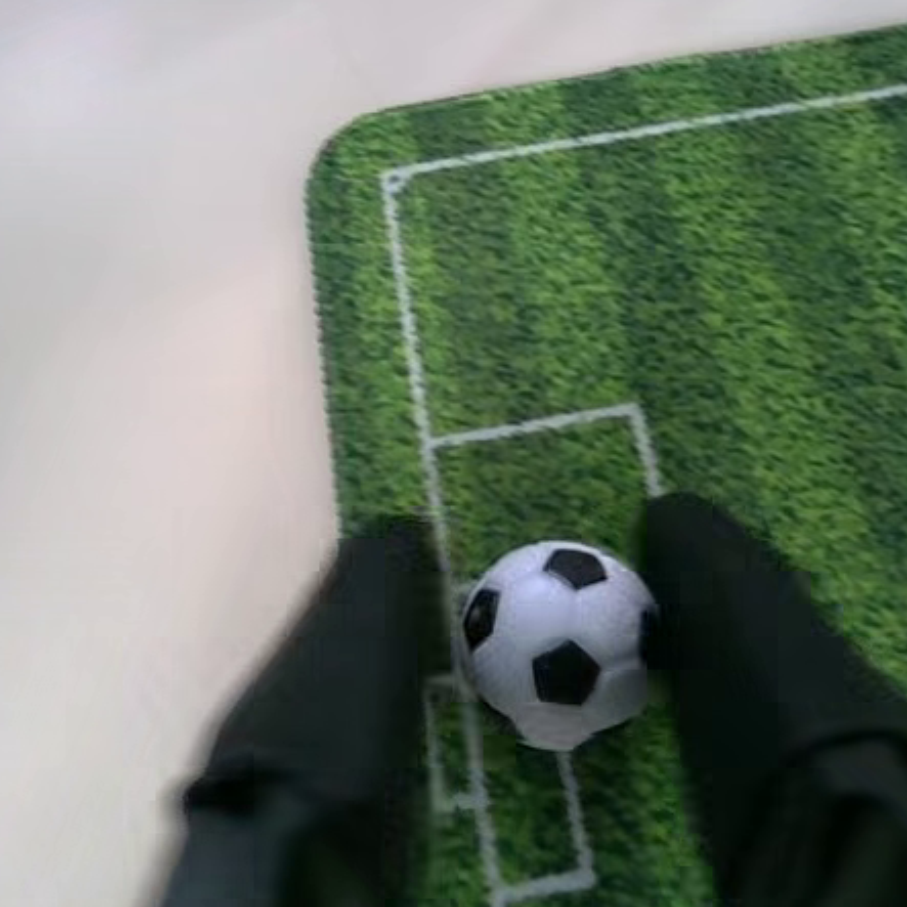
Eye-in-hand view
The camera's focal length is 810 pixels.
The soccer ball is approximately 21 mm in width.
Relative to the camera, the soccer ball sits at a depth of 82 mm.
